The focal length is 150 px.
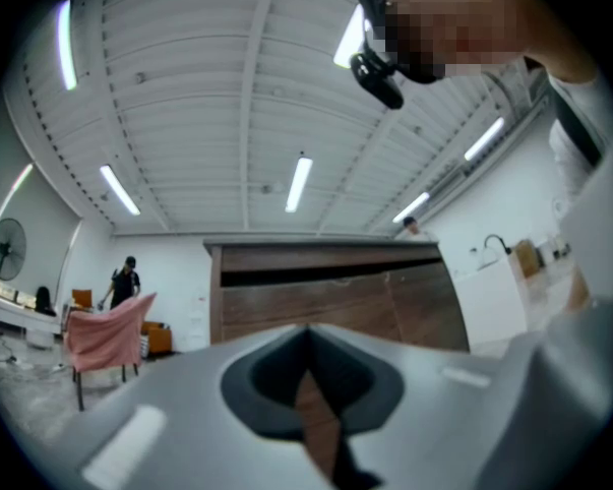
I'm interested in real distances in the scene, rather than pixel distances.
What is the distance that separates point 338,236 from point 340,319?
426.7 cm

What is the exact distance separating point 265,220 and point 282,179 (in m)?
1.283

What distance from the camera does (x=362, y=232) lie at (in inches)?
185.99

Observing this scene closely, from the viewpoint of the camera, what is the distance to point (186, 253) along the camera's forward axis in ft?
9.540

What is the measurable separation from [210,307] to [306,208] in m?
3.431

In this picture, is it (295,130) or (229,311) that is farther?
(295,130)

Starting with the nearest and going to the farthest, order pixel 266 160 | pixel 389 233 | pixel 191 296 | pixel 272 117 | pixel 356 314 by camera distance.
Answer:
pixel 356 314, pixel 272 117, pixel 266 160, pixel 191 296, pixel 389 233

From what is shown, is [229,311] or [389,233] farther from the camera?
[389,233]

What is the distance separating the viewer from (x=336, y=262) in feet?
1.103

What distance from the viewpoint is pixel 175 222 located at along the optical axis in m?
2.932

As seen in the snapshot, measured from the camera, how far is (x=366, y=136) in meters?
2.058

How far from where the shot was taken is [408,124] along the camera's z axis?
1846mm

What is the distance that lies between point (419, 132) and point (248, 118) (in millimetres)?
2718

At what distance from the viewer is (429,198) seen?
3529 mm

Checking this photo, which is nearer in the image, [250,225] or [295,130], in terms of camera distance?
[295,130]

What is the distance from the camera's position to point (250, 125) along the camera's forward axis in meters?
1.686

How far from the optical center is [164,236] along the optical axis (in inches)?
112.86

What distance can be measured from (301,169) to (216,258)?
7.162ft

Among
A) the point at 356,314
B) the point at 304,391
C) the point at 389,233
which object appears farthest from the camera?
the point at 389,233

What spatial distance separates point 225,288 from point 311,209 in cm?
347.2

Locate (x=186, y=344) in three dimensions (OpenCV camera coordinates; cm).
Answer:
(-231.5, 189.5, 214.2)

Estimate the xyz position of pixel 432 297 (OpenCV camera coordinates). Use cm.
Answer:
(39.9, 16.2, 38.6)

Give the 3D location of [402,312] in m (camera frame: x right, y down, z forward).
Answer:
(0.241, 0.169, 0.327)
